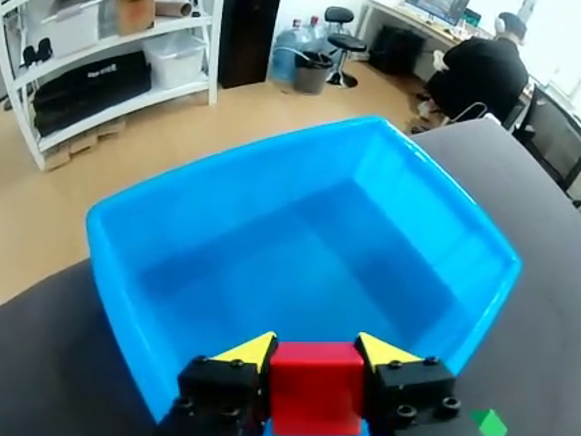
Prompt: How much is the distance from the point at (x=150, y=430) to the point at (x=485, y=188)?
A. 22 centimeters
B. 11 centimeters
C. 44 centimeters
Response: C

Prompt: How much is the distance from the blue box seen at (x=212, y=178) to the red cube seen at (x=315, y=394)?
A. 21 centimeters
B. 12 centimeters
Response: B

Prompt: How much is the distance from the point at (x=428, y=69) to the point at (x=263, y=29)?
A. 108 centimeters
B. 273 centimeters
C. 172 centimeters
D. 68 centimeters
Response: C

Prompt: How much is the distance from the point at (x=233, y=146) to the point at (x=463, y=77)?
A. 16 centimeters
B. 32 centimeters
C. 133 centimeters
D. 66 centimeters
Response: C

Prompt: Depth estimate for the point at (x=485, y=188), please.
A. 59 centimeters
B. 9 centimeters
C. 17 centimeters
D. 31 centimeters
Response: D

